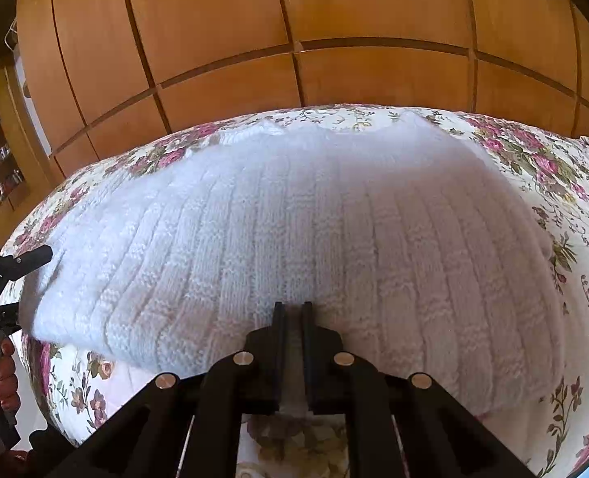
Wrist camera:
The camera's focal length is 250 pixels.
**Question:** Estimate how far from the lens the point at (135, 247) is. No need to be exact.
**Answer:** 156 mm

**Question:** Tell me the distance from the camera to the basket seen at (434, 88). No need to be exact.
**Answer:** not found

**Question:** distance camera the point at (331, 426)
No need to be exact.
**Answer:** 83 mm

